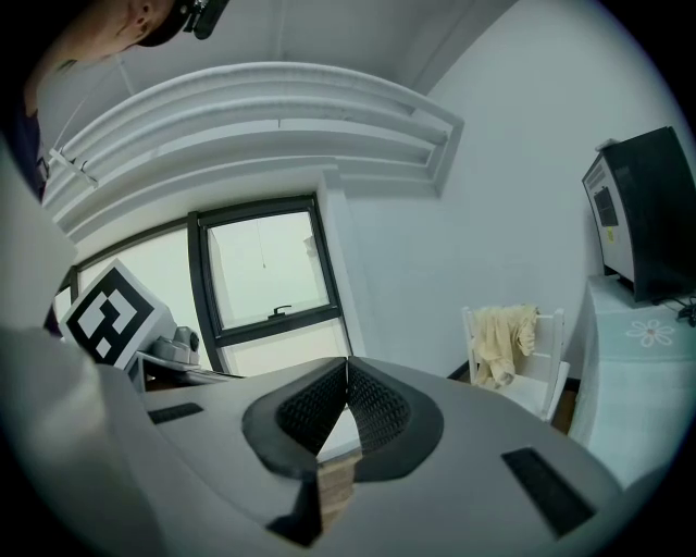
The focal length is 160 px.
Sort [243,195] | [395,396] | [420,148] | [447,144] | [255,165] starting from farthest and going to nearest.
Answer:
1. [420,148]
2. [447,144]
3. [243,195]
4. [255,165]
5. [395,396]

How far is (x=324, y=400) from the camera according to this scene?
80 millimetres

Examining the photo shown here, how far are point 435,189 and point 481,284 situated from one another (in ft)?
3.009

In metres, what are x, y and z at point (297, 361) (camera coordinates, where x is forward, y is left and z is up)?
(1.060, 0.348, -0.594)

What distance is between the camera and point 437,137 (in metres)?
1.016

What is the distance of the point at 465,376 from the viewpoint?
44.41 inches

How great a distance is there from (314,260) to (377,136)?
1.042m

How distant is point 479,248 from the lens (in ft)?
3.456

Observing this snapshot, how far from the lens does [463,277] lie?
122.9cm

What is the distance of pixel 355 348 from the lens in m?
1.035

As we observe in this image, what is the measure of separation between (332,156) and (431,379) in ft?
4.300

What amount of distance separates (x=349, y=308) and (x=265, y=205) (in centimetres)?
92.8

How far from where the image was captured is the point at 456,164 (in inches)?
40.45

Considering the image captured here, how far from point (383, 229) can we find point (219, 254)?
44.78 inches

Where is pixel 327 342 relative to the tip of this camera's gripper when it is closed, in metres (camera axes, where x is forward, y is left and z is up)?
(1.045, 0.132, -0.420)

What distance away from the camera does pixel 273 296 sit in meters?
1.065

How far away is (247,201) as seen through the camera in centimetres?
101.2

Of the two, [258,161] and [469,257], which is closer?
[258,161]

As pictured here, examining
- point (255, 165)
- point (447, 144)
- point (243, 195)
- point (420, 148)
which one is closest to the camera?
point (255, 165)

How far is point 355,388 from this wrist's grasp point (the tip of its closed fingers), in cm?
2.6

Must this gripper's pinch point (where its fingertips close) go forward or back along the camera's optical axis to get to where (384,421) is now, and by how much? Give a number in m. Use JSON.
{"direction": "back", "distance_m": 0.041}

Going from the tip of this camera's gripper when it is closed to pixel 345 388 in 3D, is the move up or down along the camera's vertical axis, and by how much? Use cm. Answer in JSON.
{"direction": "down", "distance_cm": 2.2}

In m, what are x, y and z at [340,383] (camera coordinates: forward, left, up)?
(0.095, 0.004, -0.068)

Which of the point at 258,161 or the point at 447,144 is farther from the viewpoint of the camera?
the point at 447,144

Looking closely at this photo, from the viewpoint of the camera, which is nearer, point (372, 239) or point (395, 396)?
point (395, 396)

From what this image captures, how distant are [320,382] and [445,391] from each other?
6.2cm

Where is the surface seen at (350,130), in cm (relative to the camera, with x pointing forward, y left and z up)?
(87.9, -2.6, 98.5)
